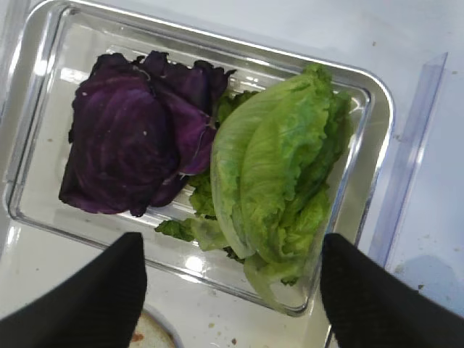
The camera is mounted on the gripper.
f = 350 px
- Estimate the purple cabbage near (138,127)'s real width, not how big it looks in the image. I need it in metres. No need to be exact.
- ~0.09m
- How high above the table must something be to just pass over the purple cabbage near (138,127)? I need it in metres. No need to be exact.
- ~0.04m
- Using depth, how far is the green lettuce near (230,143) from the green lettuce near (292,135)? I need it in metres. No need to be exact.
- ~0.04m
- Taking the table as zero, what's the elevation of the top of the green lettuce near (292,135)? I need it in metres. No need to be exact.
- ~0.07m
